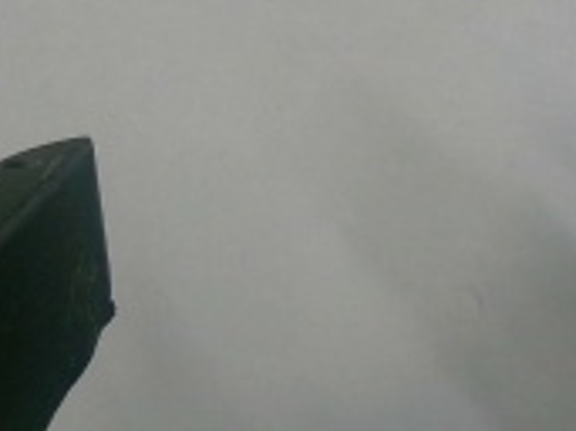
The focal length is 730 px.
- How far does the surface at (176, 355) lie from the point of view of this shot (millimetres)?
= 153
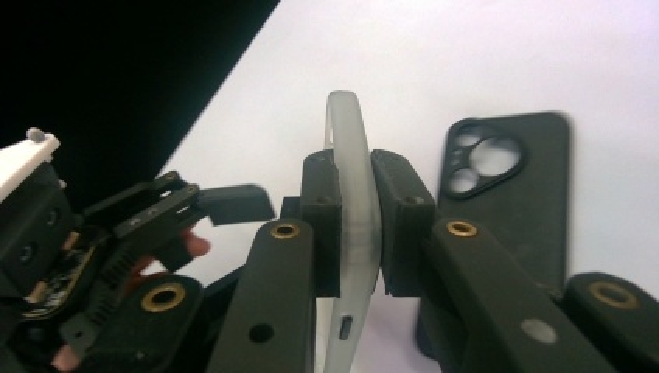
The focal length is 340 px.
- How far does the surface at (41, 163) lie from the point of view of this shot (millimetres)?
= 158
